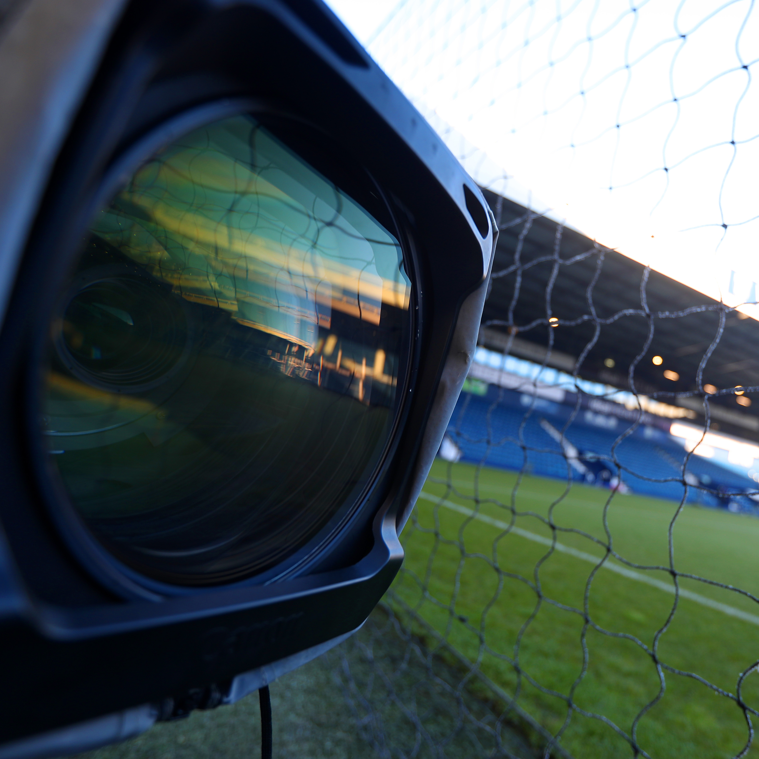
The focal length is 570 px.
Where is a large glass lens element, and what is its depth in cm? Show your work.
Location: (223, 358)
Endpoints: (179, 581), (268, 128)
Apparent size = √((268 - 179)² + (581 - 128)²) = 462 px
Real size ≈ 19.5 cm
Depth = focal length × real size / apparent size = 570 × 19.5 / 462 = 24.1 cm
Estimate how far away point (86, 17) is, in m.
0.124
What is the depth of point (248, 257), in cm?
23.4
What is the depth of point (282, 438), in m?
0.247
